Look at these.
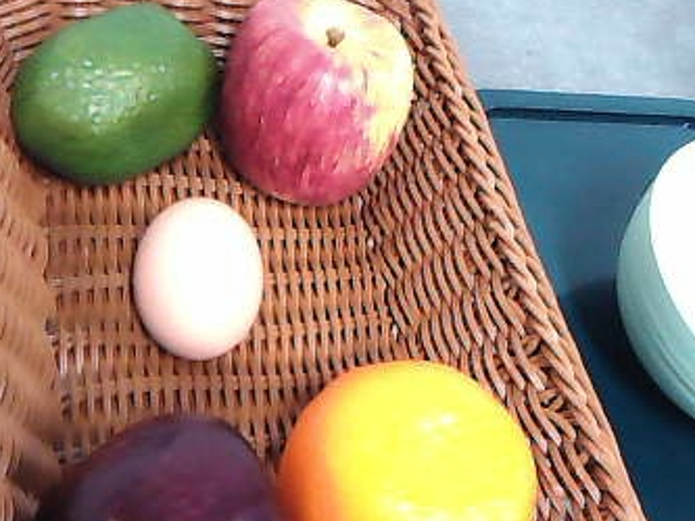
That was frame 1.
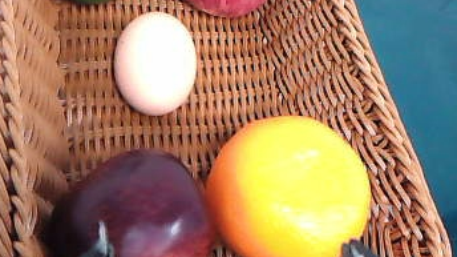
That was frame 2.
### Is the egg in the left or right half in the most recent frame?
left

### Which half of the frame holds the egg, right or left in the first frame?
left

